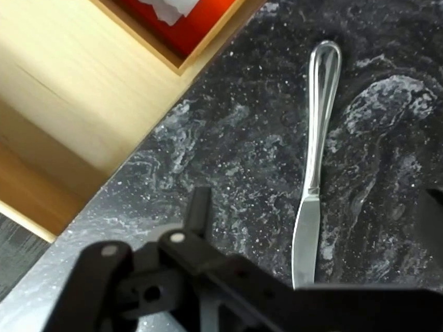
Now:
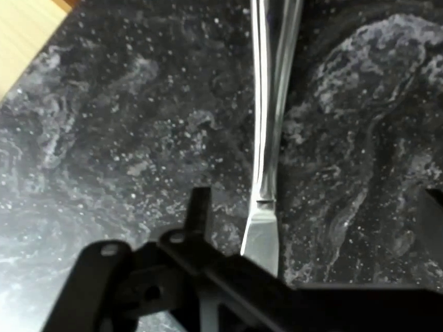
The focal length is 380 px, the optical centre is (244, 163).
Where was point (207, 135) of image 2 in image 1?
[277, 149]
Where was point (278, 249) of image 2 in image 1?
[320, 218]
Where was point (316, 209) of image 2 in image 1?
[343, 192]
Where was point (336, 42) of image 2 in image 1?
[358, 92]
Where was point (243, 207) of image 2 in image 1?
[297, 193]
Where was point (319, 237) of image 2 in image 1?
[345, 210]
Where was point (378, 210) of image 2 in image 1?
[382, 191]
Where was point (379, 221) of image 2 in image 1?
[383, 198]
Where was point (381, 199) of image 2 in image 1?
[384, 184]
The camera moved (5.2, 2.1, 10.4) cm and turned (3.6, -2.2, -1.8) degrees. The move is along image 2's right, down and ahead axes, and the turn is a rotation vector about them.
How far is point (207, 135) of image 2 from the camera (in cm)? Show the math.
Match in image 1: (277, 149)
Lens distortion: small
With the camera's turn undone = (277, 149) rotated by (-3.6, 2.2, 1.8) degrees = (292, 174)
Parallax in x = 292 - 207 = 85 px
Pixels from centre = 292 - 244 = 48 px
Depth = (focal length * move right - pixels from centre * move ahead) / parallax = (380 * 5.2 - 48 * 10.4) / 85 = (1976 - 499.2) / 85 = 1476.8 / 85 = 17.4 cm
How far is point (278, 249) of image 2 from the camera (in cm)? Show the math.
Match in image 1: (320, 218)
Lens distortion: small
With the camera's turn undone = (320, 218) rotated by (-3.6, 2.2, 1.8) degrees = (334, 246)
Parallax in x = 334 - 278 = 56 px
Pixels from centre = 334 - 244 = 90 px
Depth = (focal length * move right - pixels from centre * move ahead) / parallax = (380 * 5.2 - 90 * 10.4) / 56 = (1976 - 936) / 56 = 1040 / 56 = 18.6 cm
